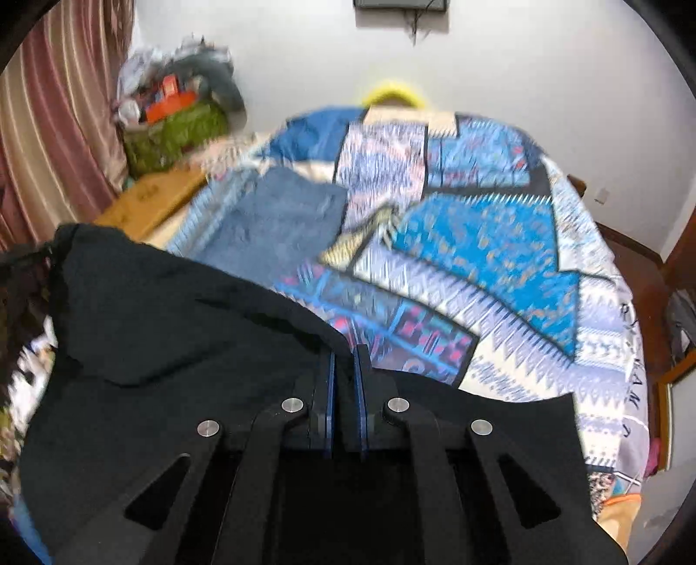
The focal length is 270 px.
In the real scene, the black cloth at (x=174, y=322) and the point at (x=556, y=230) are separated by 46.3 centimetres, point to point.
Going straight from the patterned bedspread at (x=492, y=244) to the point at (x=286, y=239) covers 27.7 centimetres.
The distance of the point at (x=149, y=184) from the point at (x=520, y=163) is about 96.0 centimetres.
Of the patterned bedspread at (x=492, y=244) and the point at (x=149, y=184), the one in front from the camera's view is the patterned bedspread at (x=492, y=244).
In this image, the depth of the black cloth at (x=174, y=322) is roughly 14.5 centimetres.
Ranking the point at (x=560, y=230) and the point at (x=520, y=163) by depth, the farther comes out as the point at (x=520, y=163).
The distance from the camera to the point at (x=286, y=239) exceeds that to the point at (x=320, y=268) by 13.7 centimetres.
